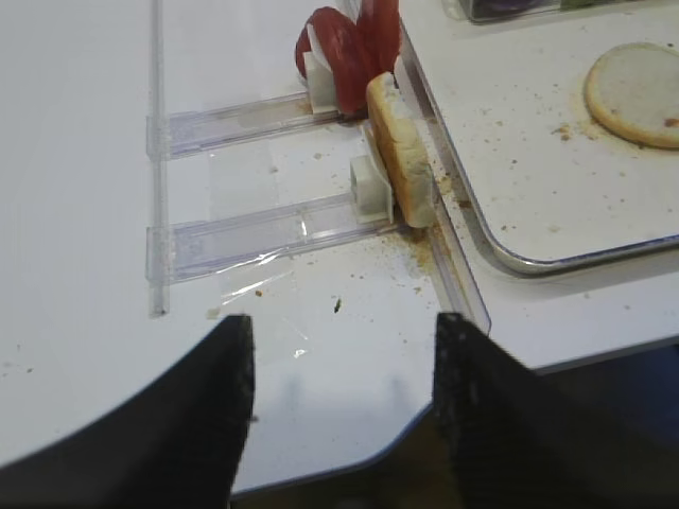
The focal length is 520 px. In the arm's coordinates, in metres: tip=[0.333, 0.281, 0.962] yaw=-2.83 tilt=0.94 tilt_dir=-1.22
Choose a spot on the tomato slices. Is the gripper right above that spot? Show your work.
Tomato slices: pixel (355, 44)
Where the gripper would land: (359, 462)
Error right in the picture ≈ 0.006 m
Error up in the picture ≈ 0.245 m
Picture right, in the arm's axes = (cos(yaw), sin(yaw)) = (cos(-2.83), sin(-2.83)) = (-0.952, -0.307)
Picture up, in the arm's axes = (-sin(yaw), cos(yaw)) = (0.307, -0.952)
Move = error right · picture right + error up · picture up = 0.006 · (-0.952, -0.307) + 0.245 · (0.307, -0.952) = (0.070, -0.235) m
Target = tip + move = (0.333, 0.281) + (0.070, -0.235) = (0.403, 0.046) m
Distance to move = √(0.070² + (-0.235)²) = 0.245 m
Lined up (within 0.02 m)? 0.245 ≥ 0.02, so no
